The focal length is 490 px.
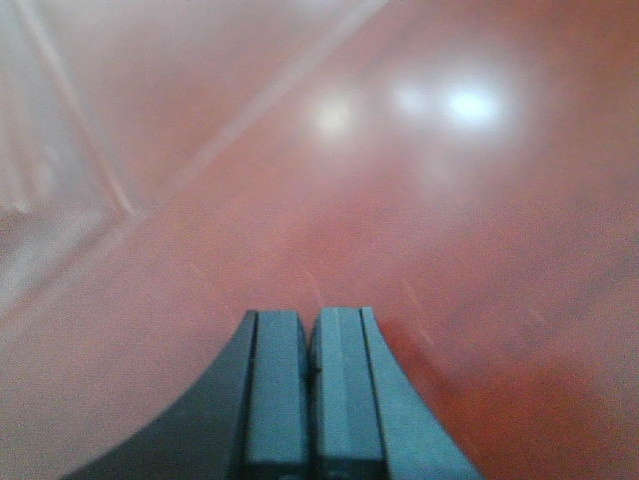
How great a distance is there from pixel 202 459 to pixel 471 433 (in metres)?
0.09

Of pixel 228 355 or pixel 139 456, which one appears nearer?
pixel 139 456

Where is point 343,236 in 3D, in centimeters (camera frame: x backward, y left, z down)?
(-15.6, -1.1, 0.5)

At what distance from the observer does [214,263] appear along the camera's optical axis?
0.17m

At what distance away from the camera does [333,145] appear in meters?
0.17

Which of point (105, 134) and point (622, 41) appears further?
point (105, 134)

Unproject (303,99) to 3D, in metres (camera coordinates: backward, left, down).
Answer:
(-0.177, 0.002, -0.043)

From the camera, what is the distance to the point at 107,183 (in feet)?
0.62

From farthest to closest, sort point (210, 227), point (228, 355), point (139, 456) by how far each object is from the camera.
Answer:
1. point (210, 227)
2. point (228, 355)
3. point (139, 456)

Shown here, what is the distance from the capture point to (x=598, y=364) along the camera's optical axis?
4.84 inches

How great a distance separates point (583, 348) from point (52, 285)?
6.59 inches

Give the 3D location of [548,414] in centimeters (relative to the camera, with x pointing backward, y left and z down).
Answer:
(-12.2, -5.9, 4.8)

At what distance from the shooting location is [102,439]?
154 millimetres

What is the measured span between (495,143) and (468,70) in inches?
1.11

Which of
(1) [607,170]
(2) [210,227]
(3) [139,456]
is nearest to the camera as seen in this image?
(3) [139,456]

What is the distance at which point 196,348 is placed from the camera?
0.16 metres

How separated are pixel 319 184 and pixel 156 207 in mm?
61

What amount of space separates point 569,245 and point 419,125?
0.06 metres

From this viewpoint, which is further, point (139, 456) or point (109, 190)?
point (109, 190)

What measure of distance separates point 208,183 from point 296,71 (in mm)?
52

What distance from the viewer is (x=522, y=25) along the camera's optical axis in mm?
162

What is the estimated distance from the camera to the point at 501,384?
0.419 feet

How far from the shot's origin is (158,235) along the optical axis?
0.17m
